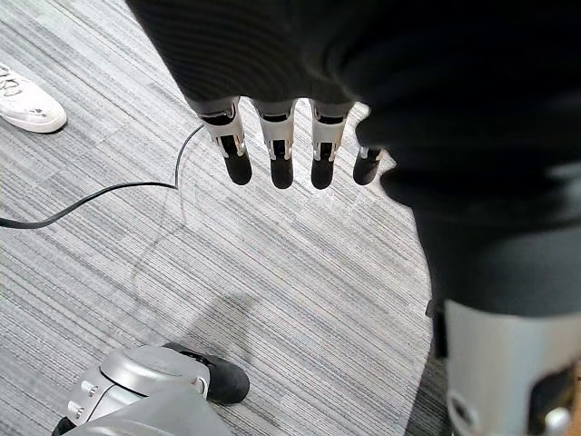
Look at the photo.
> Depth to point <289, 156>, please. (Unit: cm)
18.3
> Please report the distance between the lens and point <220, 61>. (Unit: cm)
7.5
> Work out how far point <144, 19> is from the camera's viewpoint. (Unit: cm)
6.2
